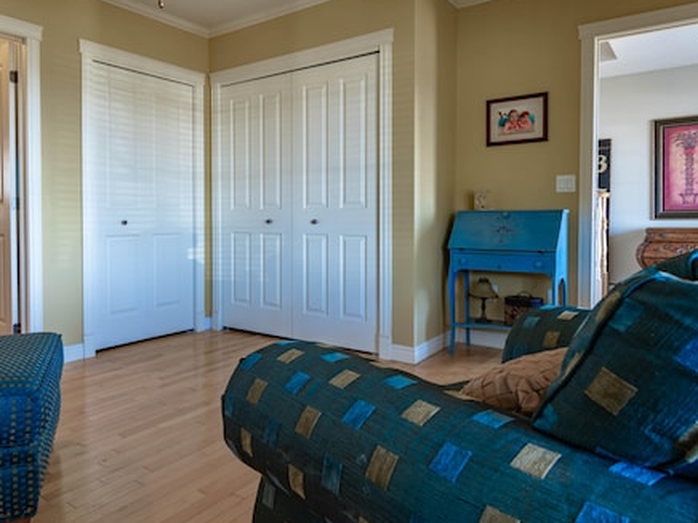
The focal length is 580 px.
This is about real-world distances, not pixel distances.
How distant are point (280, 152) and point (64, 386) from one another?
2280 millimetres

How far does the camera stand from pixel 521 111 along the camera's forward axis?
414 cm

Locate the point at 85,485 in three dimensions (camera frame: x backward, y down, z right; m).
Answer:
(-1.97, 0.80, -0.94)

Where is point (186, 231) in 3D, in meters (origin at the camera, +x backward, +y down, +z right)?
(-4.67, -0.25, -1.34)

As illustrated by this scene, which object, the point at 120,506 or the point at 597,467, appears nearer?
the point at 597,467

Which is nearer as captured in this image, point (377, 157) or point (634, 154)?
point (377, 157)

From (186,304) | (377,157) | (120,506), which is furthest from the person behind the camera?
(186,304)

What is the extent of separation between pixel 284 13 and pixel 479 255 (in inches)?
90.7

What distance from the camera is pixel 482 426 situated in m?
0.71

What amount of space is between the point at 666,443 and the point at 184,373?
322 cm

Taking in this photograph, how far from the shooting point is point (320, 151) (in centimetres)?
423

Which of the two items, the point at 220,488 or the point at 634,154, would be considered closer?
the point at 220,488

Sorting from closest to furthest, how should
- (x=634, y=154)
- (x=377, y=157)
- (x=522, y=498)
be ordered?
(x=522, y=498) < (x=377, y=157) < (x=634, y=154)

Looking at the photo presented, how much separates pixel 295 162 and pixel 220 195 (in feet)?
2.74

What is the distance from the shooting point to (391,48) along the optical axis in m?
3.86

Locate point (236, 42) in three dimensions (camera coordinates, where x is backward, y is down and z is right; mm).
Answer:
(-4656, -1768, -918)

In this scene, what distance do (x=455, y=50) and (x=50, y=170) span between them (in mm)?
2961

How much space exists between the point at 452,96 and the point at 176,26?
2.22 m

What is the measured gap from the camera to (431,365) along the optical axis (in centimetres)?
378

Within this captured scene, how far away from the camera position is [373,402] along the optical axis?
0.82 metres

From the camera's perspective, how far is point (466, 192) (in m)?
4.40

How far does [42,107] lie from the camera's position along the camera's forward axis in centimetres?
360

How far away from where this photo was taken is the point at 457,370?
3653 mm
